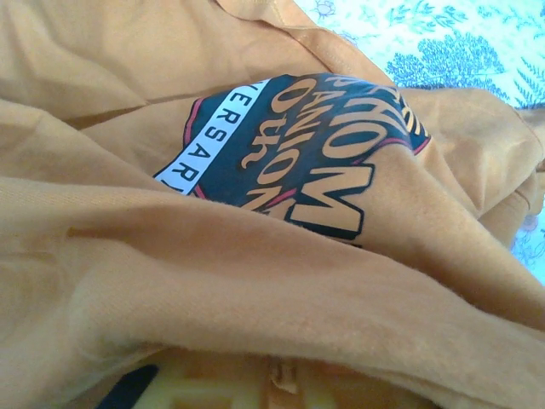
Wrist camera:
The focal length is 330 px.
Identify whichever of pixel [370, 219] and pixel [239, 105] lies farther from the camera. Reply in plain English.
pixel [239, 105]
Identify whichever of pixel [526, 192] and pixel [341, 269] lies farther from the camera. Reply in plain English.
pixel [526, 192]
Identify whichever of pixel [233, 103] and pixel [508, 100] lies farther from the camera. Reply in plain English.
pixel [508, 100]
